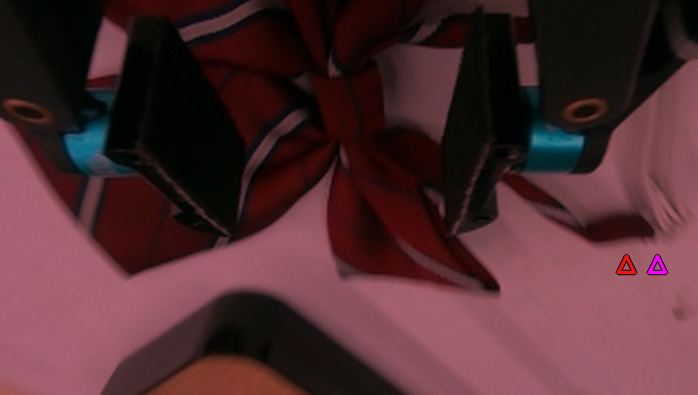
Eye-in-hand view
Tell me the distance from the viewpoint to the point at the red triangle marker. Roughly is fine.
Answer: The point at the red triangle marker sits about 0.16 metres away.
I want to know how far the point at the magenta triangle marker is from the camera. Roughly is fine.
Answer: It's roughly 0.15 metres from the lens.
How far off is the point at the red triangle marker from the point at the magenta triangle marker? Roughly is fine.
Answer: About 0.01 metres.
